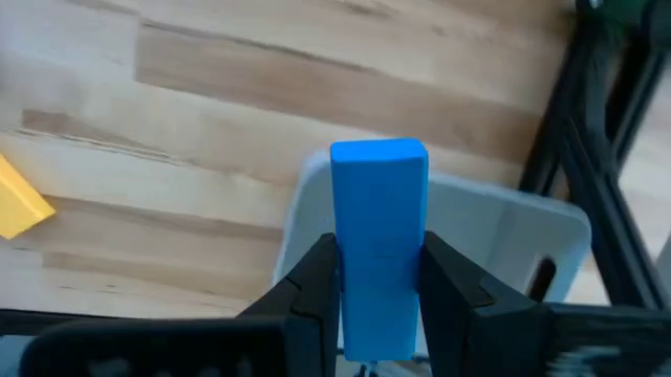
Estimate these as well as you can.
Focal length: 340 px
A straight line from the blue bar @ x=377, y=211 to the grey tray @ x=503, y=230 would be 24.4 centimeters long.
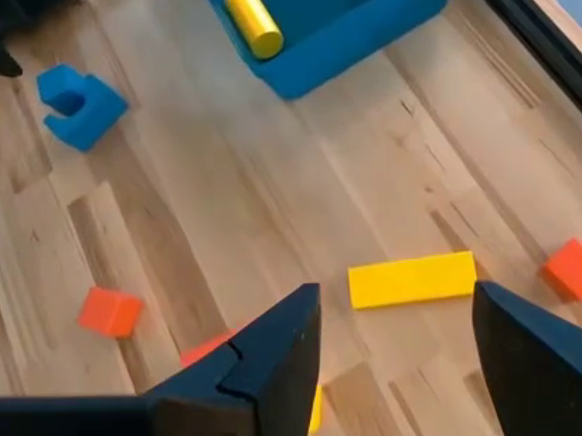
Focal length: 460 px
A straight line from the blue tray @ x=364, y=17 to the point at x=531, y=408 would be 32.3 centimeters long.
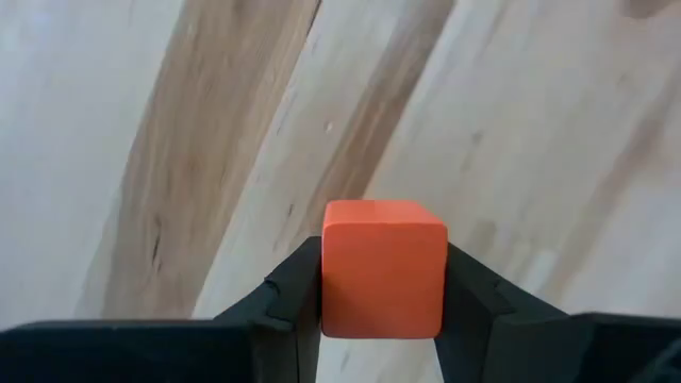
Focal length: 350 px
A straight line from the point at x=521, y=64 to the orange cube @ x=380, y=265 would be 10.3 centimeters long.
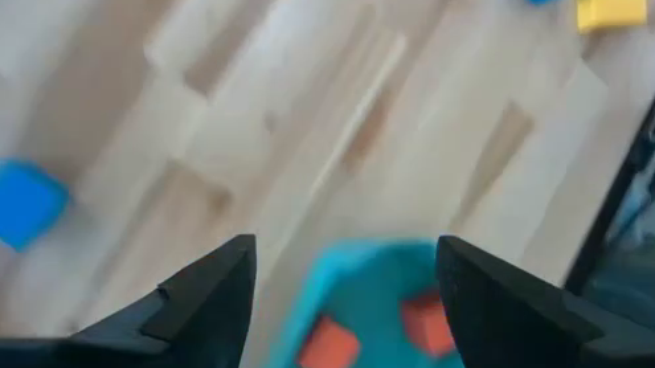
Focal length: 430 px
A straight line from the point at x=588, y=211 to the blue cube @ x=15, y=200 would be 40.8 centimeters long.
